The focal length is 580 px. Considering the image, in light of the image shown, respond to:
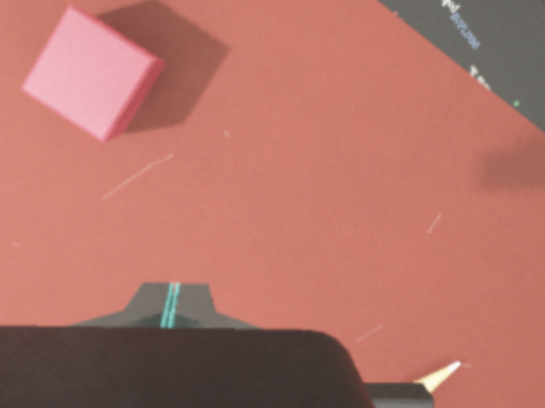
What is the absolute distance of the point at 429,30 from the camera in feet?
0.941

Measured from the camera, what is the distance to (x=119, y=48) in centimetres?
23.7

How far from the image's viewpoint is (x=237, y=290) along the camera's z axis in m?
0.306

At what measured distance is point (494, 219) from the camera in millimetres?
307

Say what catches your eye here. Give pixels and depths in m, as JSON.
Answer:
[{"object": "block", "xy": [92, 75], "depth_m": 0.238}]

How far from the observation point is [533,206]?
0.307 meters

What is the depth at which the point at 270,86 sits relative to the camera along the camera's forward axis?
28.6 centimetres
